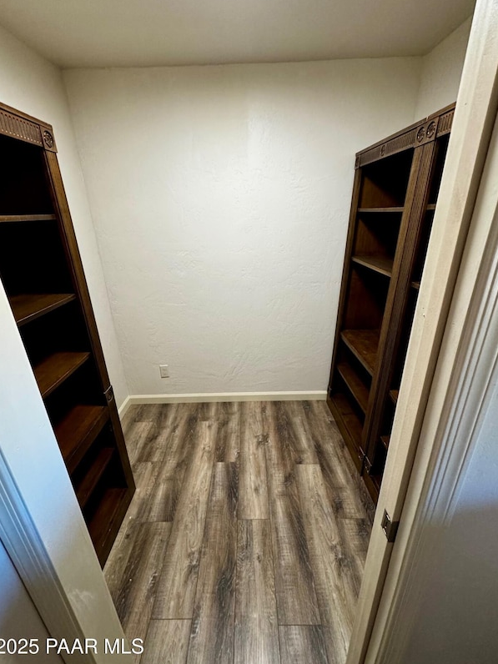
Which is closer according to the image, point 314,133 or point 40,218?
point 40,218

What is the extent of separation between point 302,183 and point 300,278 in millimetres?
649

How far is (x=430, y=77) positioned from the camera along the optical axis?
5.16 feet

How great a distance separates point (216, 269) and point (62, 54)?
1.44 meters

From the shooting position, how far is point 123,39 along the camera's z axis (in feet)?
4.44

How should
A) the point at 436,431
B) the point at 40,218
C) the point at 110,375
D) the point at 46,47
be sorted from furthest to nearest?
the point at 110,375 > the point at 46,47 > the point at 40,218 > the point at 436,431

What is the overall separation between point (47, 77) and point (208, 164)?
975 mm

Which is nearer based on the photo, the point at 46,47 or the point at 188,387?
the point at 46,47

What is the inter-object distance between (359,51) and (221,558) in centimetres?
279

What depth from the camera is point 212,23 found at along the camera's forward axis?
1265 mm

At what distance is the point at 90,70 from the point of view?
1.62 metres

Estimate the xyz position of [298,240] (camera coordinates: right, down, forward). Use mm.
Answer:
(358, -673, 2032)

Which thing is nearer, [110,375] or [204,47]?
[204,47]

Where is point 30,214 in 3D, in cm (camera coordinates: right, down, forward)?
(-86, -46, 107)

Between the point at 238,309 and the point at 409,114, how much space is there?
1.69m

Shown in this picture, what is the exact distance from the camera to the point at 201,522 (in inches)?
61.3

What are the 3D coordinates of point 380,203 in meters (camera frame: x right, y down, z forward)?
(0.87, -0.85, 1.83)

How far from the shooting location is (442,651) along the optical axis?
757 mm

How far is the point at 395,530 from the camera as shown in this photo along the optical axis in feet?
2.06

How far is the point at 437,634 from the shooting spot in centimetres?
72

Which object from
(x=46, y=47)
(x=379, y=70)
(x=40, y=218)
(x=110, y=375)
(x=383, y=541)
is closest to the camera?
(x=383, y=541)

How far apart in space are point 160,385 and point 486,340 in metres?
2.41

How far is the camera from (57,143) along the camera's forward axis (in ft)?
5.22
